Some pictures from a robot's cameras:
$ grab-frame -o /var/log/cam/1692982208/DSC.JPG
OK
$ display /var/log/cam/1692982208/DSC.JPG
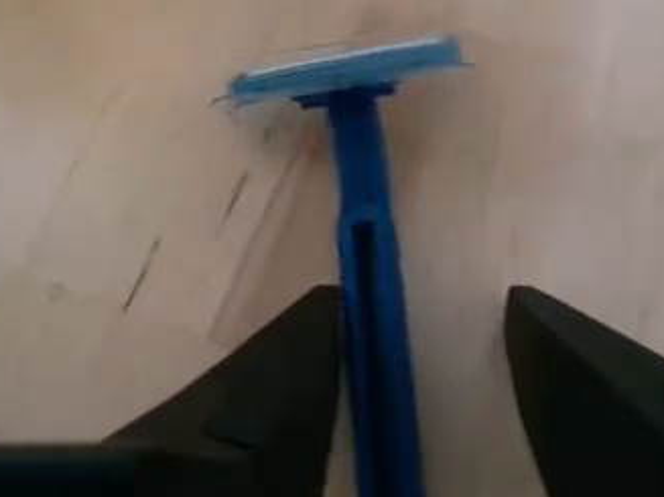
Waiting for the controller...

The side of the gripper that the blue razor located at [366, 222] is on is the left.
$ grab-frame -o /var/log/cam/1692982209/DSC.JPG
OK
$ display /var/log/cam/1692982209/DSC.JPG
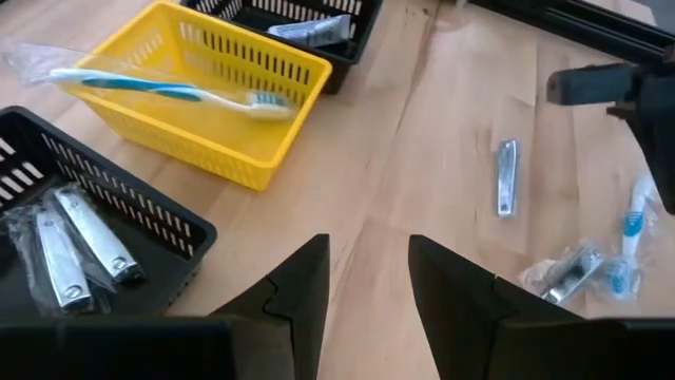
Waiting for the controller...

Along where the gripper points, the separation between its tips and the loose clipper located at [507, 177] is nineteen centimetres.
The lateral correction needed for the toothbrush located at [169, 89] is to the left.
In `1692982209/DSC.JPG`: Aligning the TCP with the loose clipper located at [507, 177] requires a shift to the right.
